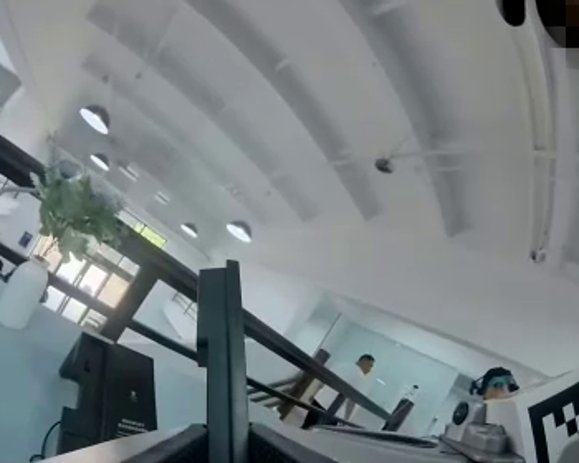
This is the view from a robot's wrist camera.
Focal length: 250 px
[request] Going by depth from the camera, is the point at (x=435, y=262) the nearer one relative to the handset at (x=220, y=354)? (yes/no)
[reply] no
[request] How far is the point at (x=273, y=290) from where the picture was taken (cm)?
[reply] 501.9 cm
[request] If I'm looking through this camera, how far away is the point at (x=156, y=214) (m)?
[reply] 6.494 m
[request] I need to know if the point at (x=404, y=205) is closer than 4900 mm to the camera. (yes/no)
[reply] yes
